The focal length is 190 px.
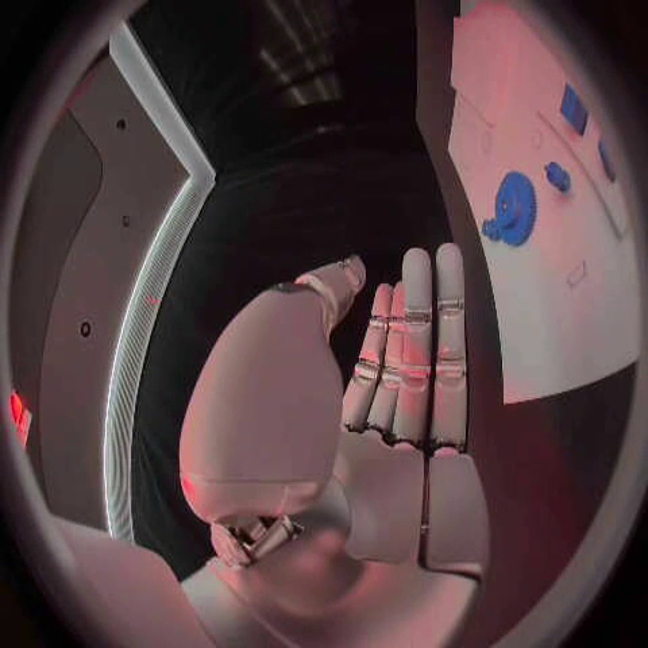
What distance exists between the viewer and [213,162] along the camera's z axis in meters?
1.247

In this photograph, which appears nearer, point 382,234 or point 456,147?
point 456,147

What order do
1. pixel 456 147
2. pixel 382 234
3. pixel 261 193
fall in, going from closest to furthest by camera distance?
1. pixel 456 147
2. pixel 382 234
3. pixel 261 193

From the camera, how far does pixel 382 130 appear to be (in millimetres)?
811

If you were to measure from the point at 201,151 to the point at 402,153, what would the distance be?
168.7 cm

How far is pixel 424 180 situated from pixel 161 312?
1.654 m

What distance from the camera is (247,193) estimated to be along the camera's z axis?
3.255ft

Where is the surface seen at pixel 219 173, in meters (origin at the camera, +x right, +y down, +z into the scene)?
(-0.976, -1.099, 1.285)

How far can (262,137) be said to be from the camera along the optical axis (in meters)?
1.051

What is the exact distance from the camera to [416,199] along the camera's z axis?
0.629m

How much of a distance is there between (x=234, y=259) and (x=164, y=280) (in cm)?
70.5

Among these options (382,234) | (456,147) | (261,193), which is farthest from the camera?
(261,193)

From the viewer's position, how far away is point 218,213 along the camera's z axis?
1037mm

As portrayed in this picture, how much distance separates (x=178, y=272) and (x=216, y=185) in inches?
27.14

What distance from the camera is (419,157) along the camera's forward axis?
0.692 m

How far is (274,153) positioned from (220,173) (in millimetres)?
629

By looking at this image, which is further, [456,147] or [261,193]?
[261,193]

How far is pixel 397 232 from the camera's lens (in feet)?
2.022

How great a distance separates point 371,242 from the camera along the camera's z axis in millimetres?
638

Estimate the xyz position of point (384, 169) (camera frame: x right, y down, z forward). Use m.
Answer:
(0.273, -0.586, 0.724)

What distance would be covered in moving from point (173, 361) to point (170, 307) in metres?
0.326

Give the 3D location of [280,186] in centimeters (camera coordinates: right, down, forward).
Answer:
(-26.1, -61.9, 90.4)

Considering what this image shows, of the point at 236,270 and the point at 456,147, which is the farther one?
the point at 236,270
